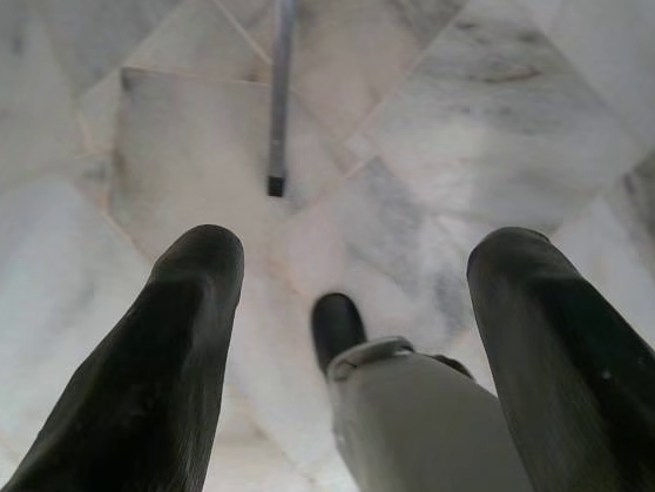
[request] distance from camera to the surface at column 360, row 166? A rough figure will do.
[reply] About 64 centimeters.
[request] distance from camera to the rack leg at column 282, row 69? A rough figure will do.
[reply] About 49 centimeters.
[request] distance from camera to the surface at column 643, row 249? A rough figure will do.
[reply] About 66 centimeters.
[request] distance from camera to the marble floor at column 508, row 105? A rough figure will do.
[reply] About 66 centimeters.
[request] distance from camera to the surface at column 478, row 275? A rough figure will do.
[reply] About 10 centimeters.
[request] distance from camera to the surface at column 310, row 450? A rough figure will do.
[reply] About 60 centimeters.
